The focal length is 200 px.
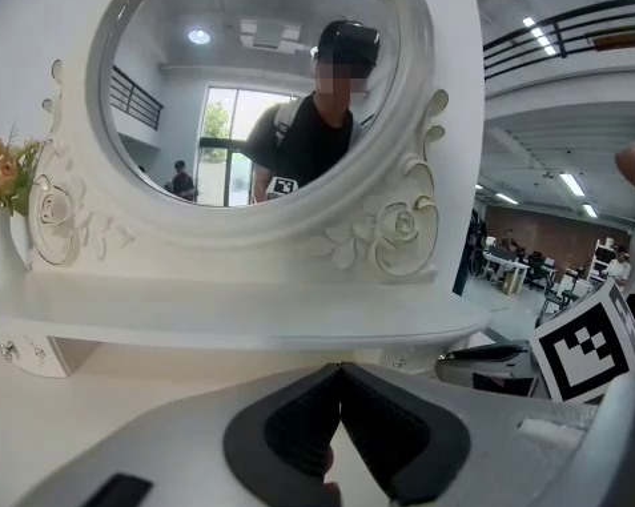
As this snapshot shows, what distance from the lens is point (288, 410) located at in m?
0.063

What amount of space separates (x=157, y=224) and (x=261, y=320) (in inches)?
6.83

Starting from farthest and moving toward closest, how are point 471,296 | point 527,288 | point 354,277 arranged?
1. point 527,288
2. point 471,296
3. point 354,277

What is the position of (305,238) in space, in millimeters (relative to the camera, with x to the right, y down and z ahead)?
(-16, -19, 258)

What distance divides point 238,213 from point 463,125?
428mm

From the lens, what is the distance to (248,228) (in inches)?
9.11

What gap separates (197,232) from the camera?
0.733 feet

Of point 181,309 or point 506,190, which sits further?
point 506,190

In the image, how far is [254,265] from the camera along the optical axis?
261mm

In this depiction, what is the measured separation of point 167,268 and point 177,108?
21.0 cm

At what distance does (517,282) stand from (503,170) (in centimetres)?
254.4

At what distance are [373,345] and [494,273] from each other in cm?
540.0

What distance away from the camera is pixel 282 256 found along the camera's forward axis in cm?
26.3

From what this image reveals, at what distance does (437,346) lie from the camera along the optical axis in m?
0.200

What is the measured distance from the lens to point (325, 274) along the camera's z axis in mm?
283

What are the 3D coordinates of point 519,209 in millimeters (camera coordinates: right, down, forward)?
(4637, -1090, 3288)

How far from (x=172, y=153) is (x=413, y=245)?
366mm

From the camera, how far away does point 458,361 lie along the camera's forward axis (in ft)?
0.565

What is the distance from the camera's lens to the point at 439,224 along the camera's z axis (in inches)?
13.43

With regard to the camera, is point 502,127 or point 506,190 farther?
point 506,190

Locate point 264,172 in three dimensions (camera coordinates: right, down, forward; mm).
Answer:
(-69, -104, 249)

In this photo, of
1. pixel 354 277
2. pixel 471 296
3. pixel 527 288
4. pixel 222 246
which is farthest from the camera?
pixel 527 288

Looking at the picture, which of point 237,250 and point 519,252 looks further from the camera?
point 519,252
